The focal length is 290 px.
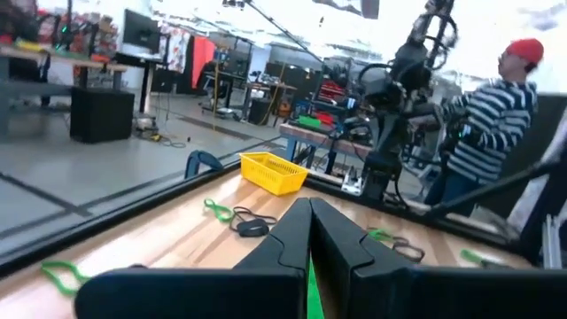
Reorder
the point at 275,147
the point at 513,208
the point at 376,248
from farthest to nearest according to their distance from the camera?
1. the point at 275,147
2. the point at 513,208
3. the point at 376,248

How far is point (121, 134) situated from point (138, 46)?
4.198 ft

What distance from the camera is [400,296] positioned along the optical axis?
0.133 feet

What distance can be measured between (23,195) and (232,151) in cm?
251.4

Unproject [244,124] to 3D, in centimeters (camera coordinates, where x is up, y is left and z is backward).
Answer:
(80.0, 86.2, -613.3)

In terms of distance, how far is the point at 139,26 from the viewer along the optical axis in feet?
12.491

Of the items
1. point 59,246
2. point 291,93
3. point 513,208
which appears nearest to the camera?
point 59,246

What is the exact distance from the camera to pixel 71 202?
201.6 cm

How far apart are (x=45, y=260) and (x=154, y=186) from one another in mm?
2433

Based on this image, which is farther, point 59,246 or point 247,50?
point 247,50

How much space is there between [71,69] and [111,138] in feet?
3.121

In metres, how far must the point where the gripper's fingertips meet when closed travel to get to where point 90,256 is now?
0.353

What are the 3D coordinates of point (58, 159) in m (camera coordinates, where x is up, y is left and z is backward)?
(0.028, 2.087, -2.617)

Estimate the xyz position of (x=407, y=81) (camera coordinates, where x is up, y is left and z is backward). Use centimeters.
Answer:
(15.7, -23.8, -55.5)

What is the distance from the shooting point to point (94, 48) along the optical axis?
3462 millimetres

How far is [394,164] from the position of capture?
27.39 inches

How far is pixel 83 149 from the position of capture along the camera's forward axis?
2.985 metres

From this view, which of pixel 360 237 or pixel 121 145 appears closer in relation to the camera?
pixel 360 237

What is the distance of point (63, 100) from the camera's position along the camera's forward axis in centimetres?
350.4

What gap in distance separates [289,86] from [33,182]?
13.314 ft

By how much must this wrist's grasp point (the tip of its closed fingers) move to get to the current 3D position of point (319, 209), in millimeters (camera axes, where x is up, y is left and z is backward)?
(4, -1, 17)

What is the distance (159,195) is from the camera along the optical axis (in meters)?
0.500

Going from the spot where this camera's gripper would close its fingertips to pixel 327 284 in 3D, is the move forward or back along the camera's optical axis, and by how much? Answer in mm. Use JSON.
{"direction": "back", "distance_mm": 31}

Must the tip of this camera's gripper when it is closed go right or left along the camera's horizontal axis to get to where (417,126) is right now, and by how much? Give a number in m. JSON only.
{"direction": "right", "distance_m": 0.237}

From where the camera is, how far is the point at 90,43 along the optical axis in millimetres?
3414

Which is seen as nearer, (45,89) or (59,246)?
(59,246)

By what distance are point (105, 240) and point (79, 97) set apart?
3389mm
